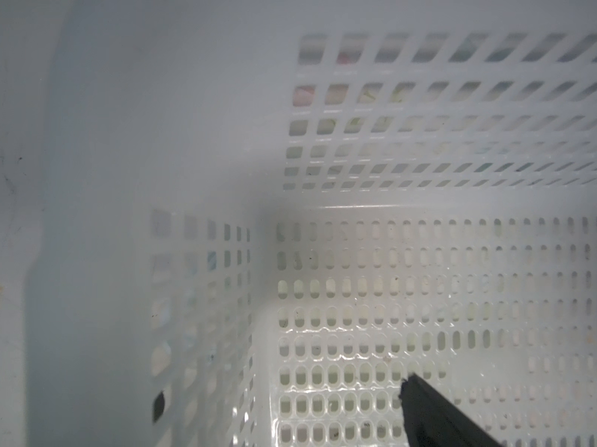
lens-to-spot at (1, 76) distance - 15.9 cm
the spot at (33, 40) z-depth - 16.3 cm
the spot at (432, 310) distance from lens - 16.2 cm
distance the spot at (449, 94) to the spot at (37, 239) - 23.1 cm
